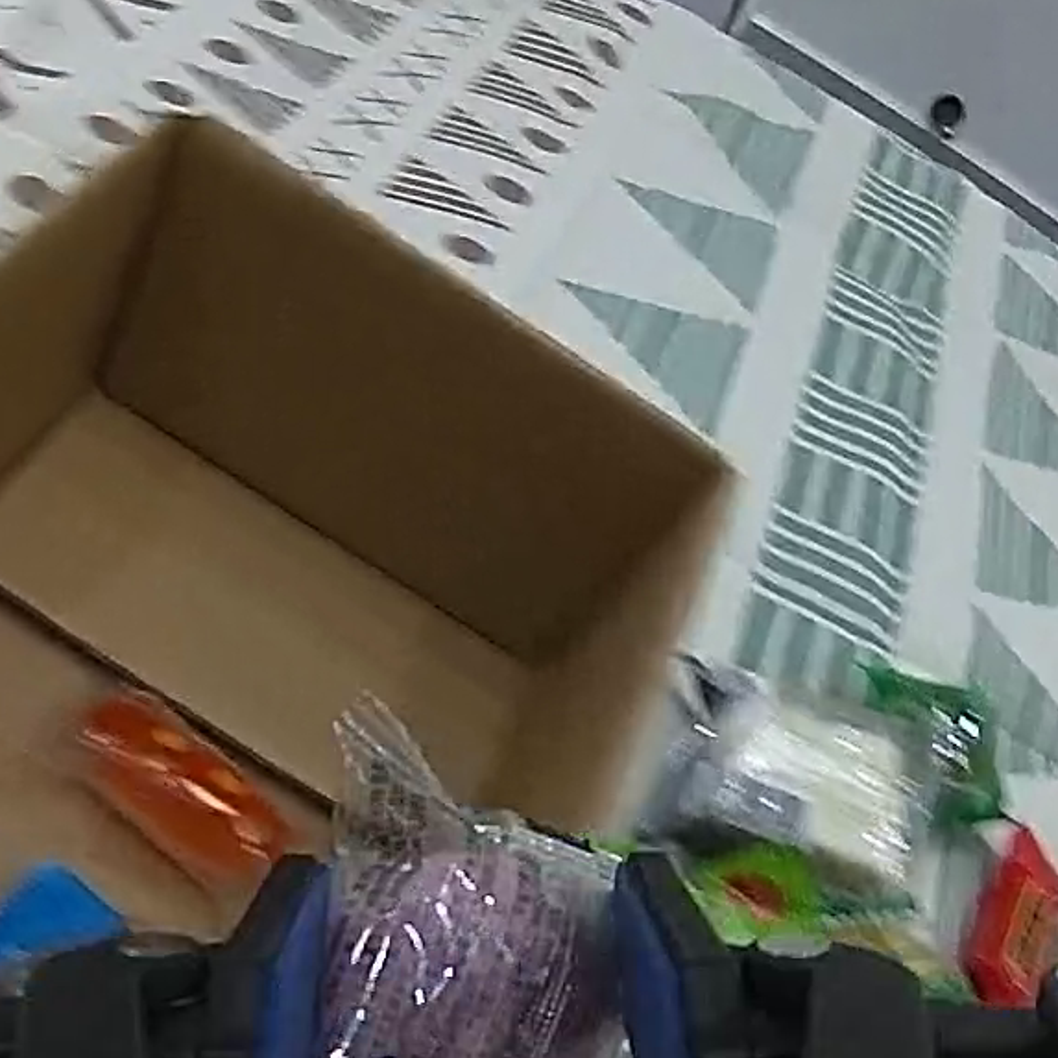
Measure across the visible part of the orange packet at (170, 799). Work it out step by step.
Actual size ≈ 2.6 cm
Edges: (136, 835), (219, 748)
Size in the image = √((219 − 136)² + (835 − 748)²) = 120 px
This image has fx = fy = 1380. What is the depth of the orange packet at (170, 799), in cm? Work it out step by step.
Depth = focal length × actual size ÷ size in the image = 1380 × 2.6 ÷ 120 = 29.9 cm
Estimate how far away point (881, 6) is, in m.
1.499
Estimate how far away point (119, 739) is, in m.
0.279
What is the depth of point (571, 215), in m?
0.499
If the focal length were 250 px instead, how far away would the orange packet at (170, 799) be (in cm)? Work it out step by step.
Depth = focal length × actual size ÷ size in the image = 250 × 2.6 ÷ 120 = 5.4 cm
